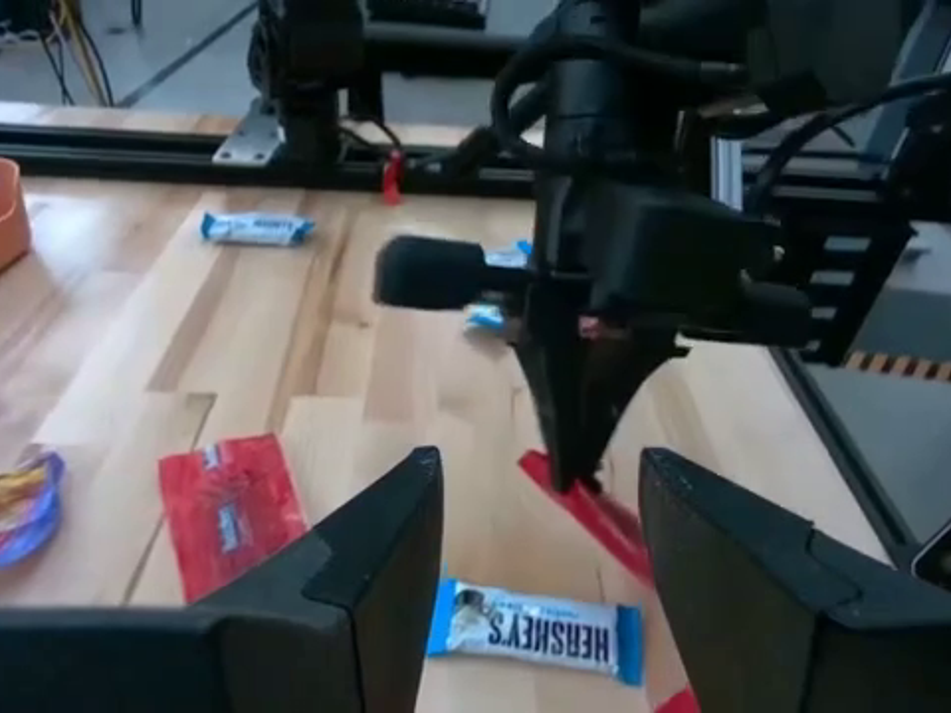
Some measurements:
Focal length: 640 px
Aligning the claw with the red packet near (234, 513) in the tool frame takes 5.2 in to the left and 4.7 in down.
